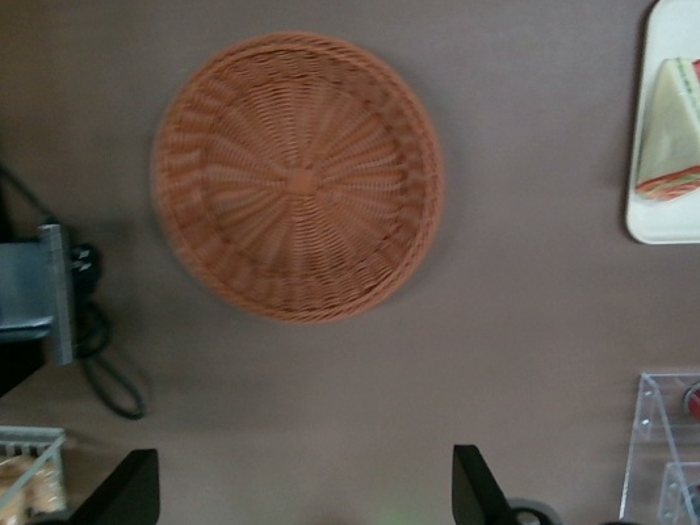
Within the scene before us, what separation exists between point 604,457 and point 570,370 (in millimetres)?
133

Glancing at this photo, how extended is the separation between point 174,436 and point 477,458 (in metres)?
0.60

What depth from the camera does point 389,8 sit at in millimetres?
512

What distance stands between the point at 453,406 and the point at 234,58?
0.46 meters

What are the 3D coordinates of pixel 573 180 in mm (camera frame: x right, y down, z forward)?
(247, -91, 547)

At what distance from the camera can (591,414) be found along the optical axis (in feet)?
2.03

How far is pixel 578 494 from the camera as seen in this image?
650 mm

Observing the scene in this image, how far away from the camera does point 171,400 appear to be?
64.7 cm

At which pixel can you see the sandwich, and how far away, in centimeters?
(691,129), 46.3 centimeters

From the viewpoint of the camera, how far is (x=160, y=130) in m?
0.51

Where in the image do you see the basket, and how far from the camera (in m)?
(300, 177), 0.551 m

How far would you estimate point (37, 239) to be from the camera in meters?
0.50

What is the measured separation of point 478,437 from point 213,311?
14.27 inches

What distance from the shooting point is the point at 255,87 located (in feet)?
1.73

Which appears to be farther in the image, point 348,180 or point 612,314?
point 612,314

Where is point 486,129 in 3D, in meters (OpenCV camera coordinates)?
(0.147, -0.144, 0.538)

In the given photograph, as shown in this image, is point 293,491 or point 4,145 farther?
point 293,491

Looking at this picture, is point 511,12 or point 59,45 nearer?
point 511,12

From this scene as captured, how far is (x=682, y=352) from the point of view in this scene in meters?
0.59
